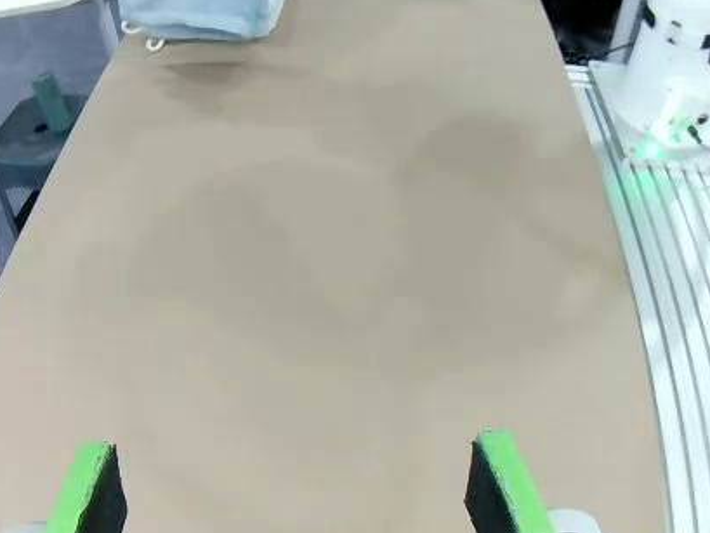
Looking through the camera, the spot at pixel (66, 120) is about 1403 mm away.
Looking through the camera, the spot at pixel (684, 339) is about 675 mm away.
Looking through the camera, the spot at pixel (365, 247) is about 573 mm away.
